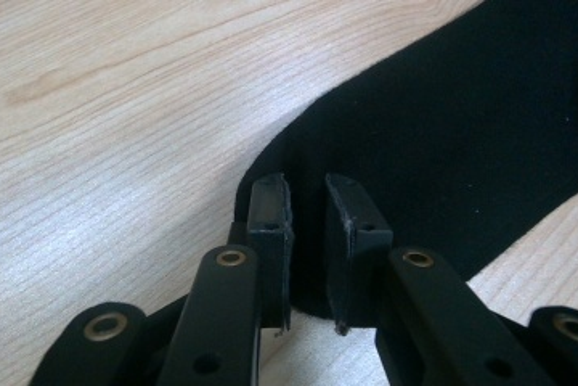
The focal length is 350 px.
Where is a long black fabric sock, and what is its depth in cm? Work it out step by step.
Pixel: (466, 129)
Opposite edges: (393, 57), (504, 249)
Size in the image = sqrt((504 - 393)^2 + (249 - 57)^2) = 222 px
Actual size ≈ 7.6 cm
Depth = focal length * actual size / size in the image = 350 * 7.6 / 222 = 12.0 cm
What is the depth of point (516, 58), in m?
0.14
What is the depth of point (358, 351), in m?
0.11
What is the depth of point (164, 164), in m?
0.12
